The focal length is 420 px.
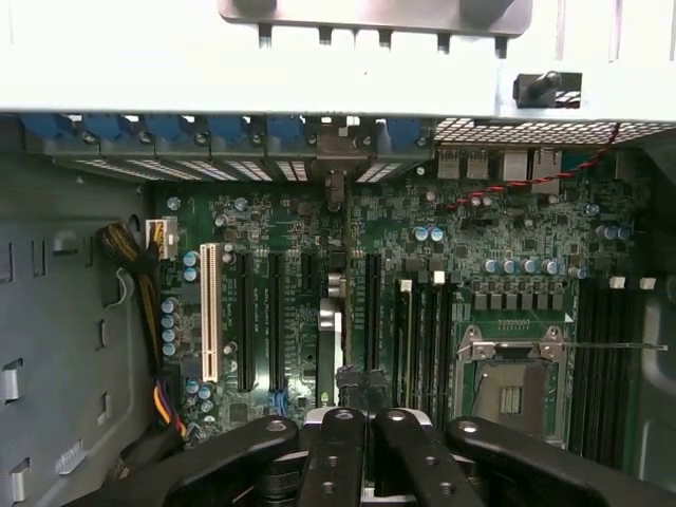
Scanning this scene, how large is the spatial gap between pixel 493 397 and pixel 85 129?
27.4cm

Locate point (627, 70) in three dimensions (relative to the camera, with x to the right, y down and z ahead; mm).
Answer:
(82, -53, 116)

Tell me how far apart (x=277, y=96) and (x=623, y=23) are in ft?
0.965

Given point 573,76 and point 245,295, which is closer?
point 573,76

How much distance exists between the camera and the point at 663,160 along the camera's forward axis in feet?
0.720

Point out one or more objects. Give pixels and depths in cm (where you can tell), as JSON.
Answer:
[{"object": "gpu", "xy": [332, 317]}, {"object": "empty processor socket", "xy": [512, 386], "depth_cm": 27.8}]

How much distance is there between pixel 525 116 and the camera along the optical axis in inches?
4.61

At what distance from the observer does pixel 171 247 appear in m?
0.248

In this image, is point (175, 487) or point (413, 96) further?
point (413, 96)

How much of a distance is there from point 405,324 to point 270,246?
98mm

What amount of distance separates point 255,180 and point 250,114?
0.133 metres

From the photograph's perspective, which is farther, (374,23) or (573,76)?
(374,23)

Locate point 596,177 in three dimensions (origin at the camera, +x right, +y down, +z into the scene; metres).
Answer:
(0.170, -0.053, 0.269)

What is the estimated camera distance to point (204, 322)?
254 mm

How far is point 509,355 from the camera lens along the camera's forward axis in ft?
0.905

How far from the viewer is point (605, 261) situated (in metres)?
0.273

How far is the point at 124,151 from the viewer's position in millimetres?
152

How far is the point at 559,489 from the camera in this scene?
0.082 metres
